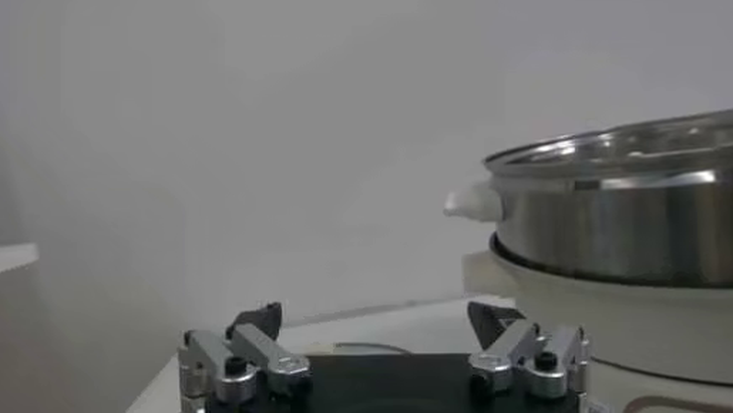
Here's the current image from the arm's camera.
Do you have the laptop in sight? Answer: No.
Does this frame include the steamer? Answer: Yes.
